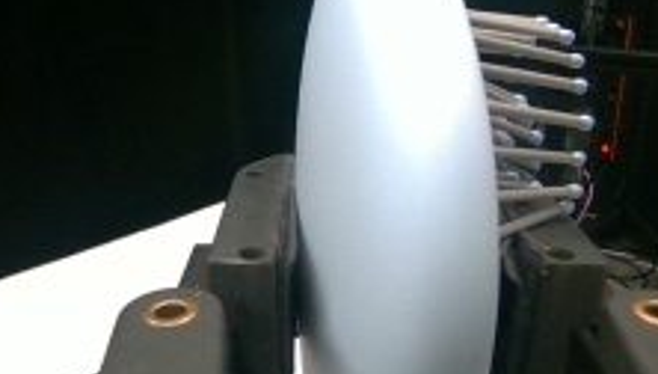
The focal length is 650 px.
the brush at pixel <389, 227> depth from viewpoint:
7.4 centimetres
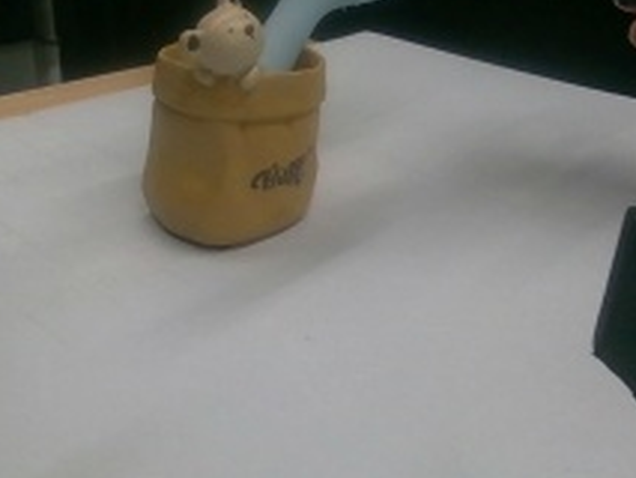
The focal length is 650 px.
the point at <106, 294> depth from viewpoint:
24.7 centimetres
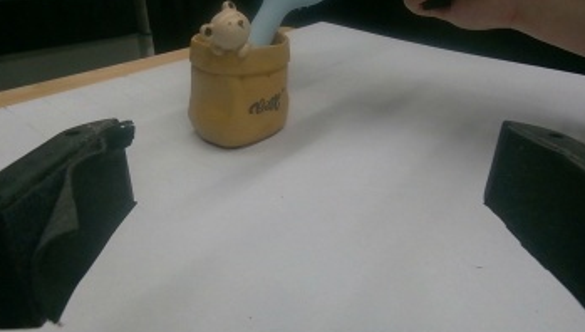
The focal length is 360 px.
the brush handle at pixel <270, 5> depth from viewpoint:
28.3 centimetres
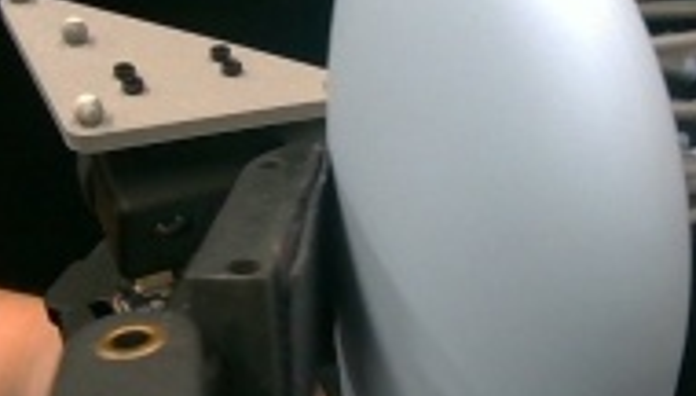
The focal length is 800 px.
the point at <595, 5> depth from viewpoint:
7.0 centimetres
